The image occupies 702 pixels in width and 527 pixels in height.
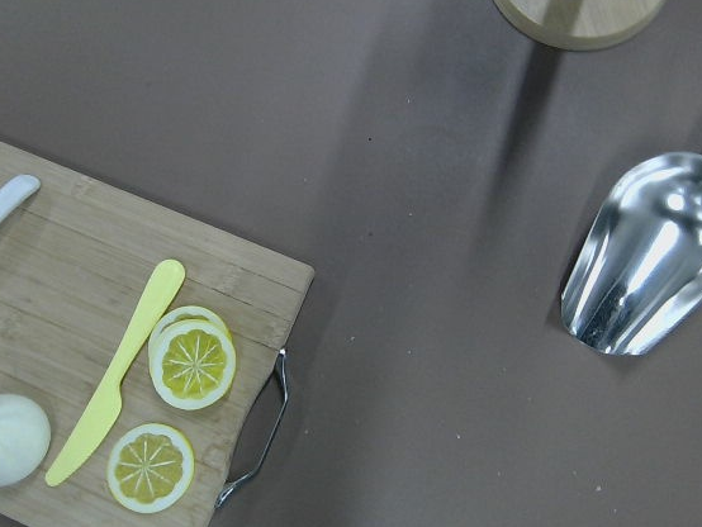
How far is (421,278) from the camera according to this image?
435 mm

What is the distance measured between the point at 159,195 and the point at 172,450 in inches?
7.46

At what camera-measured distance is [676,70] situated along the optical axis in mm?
452

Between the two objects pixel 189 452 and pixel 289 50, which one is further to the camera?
pixel 289 50

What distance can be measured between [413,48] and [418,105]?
0.160 feet

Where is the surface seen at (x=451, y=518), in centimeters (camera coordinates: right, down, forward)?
(7.0, 17.7, 40.4)

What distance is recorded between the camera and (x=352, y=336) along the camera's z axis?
1.410ft

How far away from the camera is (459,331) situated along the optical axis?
42.6 centimetres

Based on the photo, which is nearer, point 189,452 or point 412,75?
point 189,452

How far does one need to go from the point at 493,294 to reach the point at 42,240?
0.334 meters

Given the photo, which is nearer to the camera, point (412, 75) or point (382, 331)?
point (382, 331)

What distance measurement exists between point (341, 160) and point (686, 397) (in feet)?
1.000

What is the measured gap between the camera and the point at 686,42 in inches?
17.95

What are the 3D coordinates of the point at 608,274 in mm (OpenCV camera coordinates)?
(180, 8, 405)

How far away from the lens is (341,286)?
1.432ft

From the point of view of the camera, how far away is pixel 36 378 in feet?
1.365

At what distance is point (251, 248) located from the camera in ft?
1.402

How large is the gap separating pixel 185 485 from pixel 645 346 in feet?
1.080

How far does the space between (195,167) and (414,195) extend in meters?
0.171

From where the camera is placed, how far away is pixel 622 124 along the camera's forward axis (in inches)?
17.60

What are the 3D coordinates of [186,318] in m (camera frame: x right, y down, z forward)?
(-0.114, 0.038, 0.411)
